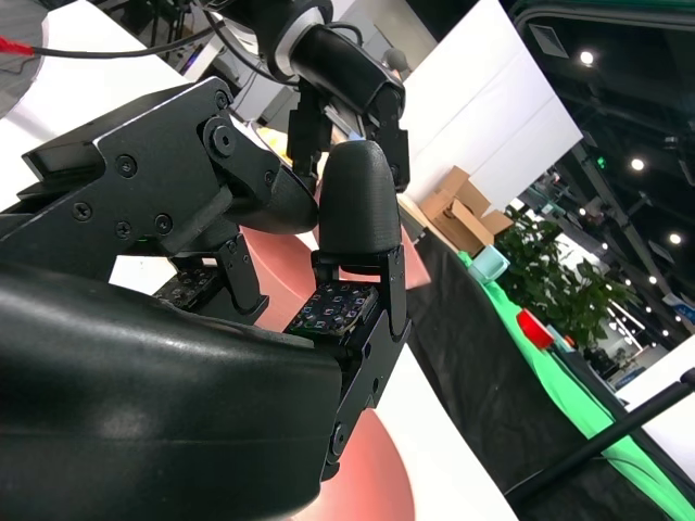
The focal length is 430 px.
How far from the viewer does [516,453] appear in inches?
31.55

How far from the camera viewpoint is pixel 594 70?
13.712 ft

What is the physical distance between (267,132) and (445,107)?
1.78 m

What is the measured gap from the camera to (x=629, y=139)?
454.7cm

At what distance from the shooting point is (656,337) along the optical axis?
15.818ft

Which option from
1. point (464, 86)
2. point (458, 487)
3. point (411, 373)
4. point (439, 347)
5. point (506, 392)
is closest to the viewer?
point (458, 487)

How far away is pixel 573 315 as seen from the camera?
12.366 feet

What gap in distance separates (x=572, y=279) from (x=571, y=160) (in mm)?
1547

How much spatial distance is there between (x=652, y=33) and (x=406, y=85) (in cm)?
244.6

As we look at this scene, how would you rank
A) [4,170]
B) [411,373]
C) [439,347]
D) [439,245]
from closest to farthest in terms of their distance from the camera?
[4,170] → [411,373] → [439,347] → [439,245]

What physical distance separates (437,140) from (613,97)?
3049 mm

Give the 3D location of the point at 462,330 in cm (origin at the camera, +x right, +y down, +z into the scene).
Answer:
(26.6, 16.1, 102.5)

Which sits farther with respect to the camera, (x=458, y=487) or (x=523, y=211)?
(x=523, y=211)

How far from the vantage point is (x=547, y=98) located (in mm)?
2448

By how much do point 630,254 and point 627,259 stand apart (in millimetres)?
74

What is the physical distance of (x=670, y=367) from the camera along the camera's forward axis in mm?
1558

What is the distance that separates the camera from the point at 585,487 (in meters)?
0.72

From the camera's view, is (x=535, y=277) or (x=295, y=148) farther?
(x=535, y=277)

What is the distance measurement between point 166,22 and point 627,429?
391.2 centimetres

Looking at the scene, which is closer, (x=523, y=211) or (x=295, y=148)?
(x=295, y=148)

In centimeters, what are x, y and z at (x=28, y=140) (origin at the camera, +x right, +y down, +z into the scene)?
(-23.8, -9.1, 31.3)

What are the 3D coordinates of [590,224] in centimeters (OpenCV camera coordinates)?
(280.0, -45.8, 496.9)

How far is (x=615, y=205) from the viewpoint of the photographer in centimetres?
489.6
